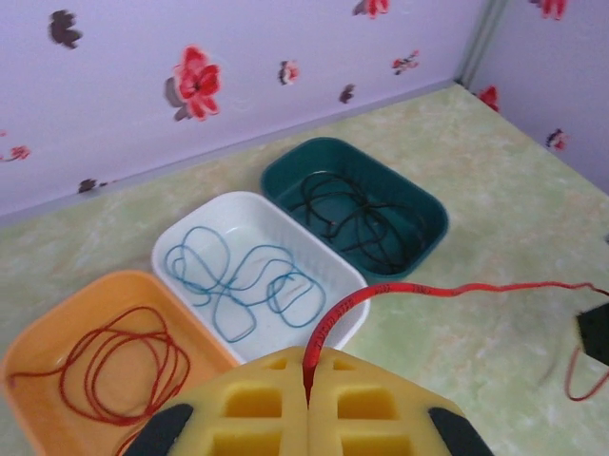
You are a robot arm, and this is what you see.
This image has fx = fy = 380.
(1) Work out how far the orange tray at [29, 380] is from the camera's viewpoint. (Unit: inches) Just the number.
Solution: 14.5
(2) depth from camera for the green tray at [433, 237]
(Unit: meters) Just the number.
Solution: 0.502
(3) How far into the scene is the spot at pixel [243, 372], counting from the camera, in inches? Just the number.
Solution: 3.0
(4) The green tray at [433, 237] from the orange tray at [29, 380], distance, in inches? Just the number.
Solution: 19.2
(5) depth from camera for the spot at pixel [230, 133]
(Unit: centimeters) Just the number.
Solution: 65.3
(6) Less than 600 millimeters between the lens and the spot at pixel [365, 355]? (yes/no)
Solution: yes
